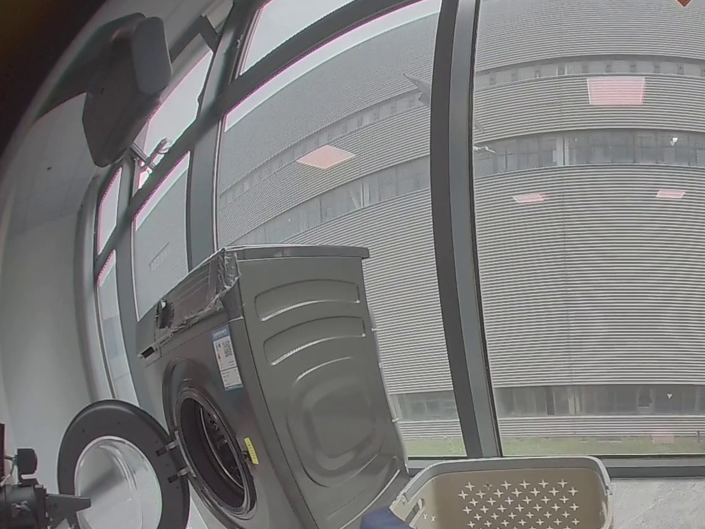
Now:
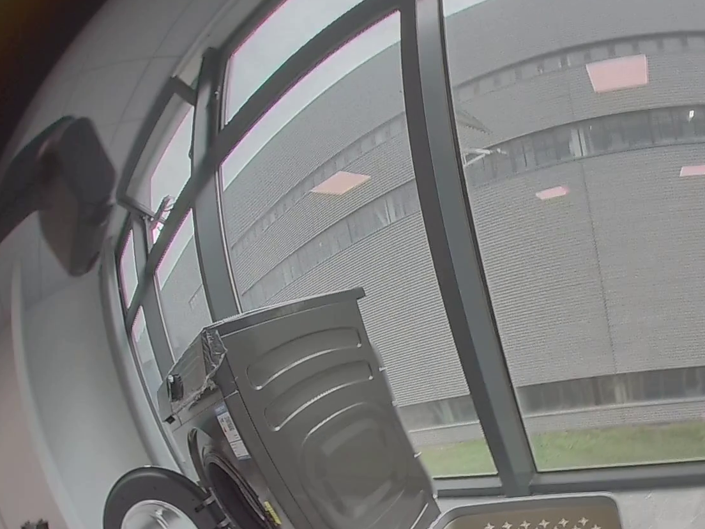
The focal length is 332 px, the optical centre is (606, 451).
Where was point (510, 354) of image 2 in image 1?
[490, 339]
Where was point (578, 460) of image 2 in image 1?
[543, 448]
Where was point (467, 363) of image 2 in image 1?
[451, 342]
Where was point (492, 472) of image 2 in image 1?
[459, 454]
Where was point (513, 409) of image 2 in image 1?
[486, 392]
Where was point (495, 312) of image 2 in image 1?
[481, 297]
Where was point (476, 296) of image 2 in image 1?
[467, 279]
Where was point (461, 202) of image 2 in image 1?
[466, 189]
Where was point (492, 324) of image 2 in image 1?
[477, 308]
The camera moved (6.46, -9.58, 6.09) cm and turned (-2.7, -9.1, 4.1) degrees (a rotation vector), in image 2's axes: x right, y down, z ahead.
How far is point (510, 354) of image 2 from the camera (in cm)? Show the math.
Match in image 1: (490, 339)
Lens distortion: too large to triangulate
Depth ≈ 109.0 cm
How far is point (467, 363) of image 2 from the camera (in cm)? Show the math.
Match in image 1: (451, 342)
Lens distortion: too large to triangulate
Depth ≈ 95.2 cm
